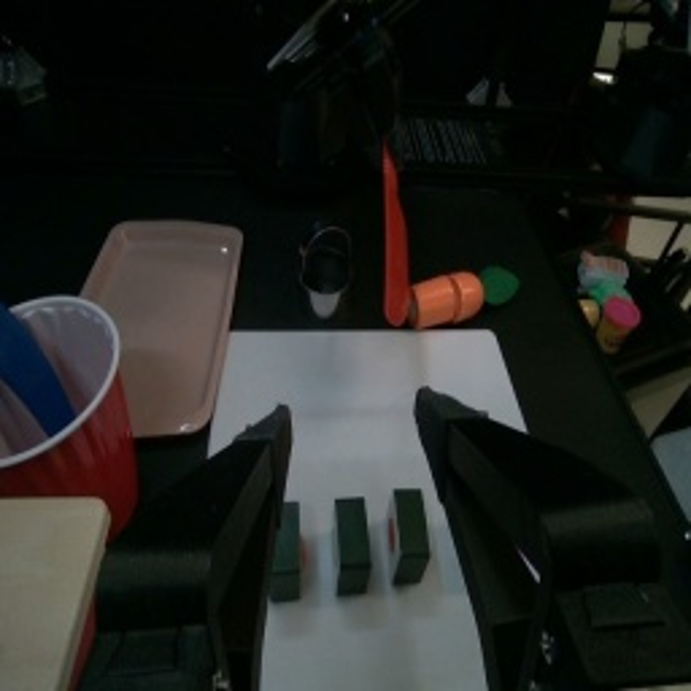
How far is the pink tray at (163, 314) from me, looking through this camera (cm)?

Around 39.8 centimetres.

What is the direct line distance between the blue knife at (28, 379) and the pink tray at (163, 314) (cm)?

Approximately 16.4 centimetres.

depth of the blue knife at (28, 379)
Report lengths in cm.

Maybe 23.9 centimetres.

